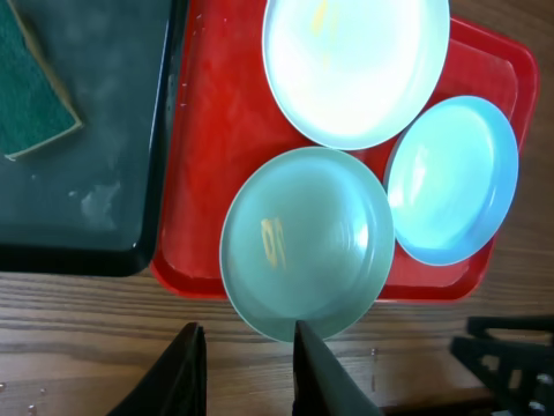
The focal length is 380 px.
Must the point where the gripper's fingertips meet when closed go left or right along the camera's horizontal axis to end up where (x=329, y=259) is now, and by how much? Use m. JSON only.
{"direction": "right", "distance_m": 0.061}

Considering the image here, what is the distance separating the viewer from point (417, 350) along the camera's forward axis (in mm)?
477

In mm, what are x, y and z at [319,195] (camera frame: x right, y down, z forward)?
(40, -12, 369)

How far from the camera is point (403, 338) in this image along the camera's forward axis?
1.518 ft

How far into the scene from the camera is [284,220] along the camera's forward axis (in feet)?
1.176

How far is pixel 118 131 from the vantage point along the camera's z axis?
28.9 centimetres

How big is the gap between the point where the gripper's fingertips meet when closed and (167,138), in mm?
225

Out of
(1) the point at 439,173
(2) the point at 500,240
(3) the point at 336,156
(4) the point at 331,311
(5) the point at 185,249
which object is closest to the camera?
(5) the point at 185,249

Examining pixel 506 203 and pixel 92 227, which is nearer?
pixel 92 227

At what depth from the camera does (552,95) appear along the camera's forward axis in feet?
1.567

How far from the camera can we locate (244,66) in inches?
12.57

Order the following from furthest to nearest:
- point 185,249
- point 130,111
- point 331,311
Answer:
point 331,311
point 185,249
point 130,111

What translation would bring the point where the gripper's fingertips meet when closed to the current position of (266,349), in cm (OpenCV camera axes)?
(-0.4, 11.3, 29.3)

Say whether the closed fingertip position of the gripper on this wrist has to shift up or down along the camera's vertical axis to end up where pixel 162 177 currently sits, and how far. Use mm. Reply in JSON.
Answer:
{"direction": "up", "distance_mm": 58}

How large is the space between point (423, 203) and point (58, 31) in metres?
0.383

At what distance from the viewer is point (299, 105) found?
34.4 centimetres

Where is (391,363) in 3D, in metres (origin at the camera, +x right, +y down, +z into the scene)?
(0.139, 0.189, 0.465)

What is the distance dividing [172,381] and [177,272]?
11.02 inches

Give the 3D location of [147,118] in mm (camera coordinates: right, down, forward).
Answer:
(-105, -72, 296)

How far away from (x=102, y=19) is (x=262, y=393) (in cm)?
38.0

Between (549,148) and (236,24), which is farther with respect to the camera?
(549,148)

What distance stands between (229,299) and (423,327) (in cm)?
27.1

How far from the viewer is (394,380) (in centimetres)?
47.2

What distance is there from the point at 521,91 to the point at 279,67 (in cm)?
30.8

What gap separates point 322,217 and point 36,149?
10.05 inches

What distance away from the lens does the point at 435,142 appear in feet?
1.363
